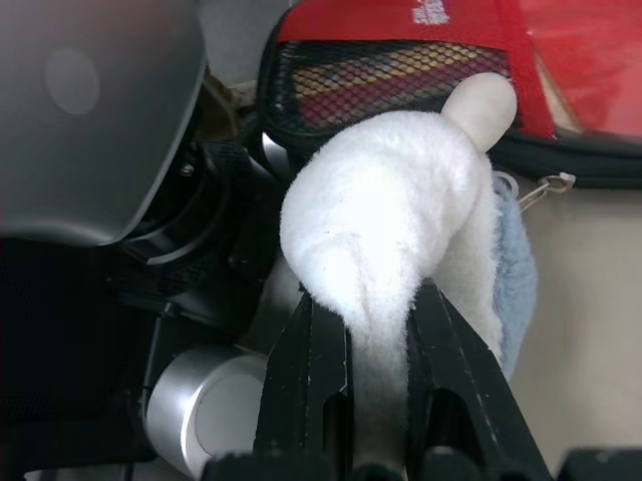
**Question:** Which of point (627,369) or point (228,306) is the shorter distance from the camera?
**Answer:** point (627,369)

**Question:** Work out how far point (228,306) is from point (206,325). Answer in millimeters.
**Answer:** 20 mm

**Question:** Find the distance between point (206,325) and the camera. Answer in millimeters.
**Answer:** 265 mm

**Question:** From where this photo was taken, how far away is point (584,97)? Answer in millimeters.
**Answer:** 174 mm

**Question:** Point (405,160) and point (157,317): how much farther off is the second one? Answer in millimeters.
**Answer:** 160 mm

